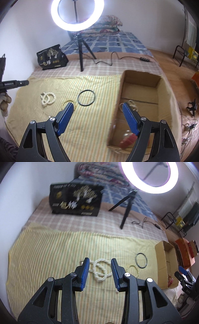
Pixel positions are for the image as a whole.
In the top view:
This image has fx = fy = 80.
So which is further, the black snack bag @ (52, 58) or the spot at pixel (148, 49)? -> the spot at pixel (148, 49)
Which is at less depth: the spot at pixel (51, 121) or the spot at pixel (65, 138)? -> the spot at pixel (51, 121)
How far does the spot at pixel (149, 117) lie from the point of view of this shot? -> approximately 19.4 centimeters
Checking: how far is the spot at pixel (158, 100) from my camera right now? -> approximately 22.1 centimeters
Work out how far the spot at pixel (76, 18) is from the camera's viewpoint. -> approximately 25.0 centimeters
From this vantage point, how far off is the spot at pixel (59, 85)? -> approximately 34.3 centimeters
